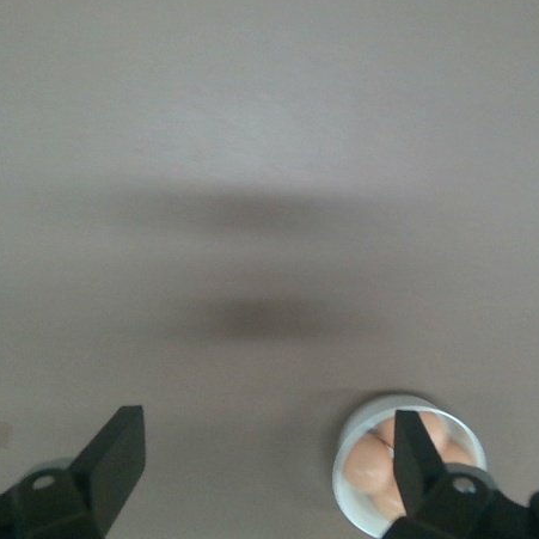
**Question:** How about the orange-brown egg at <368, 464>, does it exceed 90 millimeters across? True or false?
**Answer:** false

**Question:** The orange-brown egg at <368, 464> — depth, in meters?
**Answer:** The orange-brown egg at <368, 464> sits about 0.355 meters away.

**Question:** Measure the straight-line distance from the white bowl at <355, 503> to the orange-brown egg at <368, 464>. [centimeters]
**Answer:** Straight line: 4.5 centimeters.

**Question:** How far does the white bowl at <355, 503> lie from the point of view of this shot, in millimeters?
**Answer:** 374 millimeters, roughly.

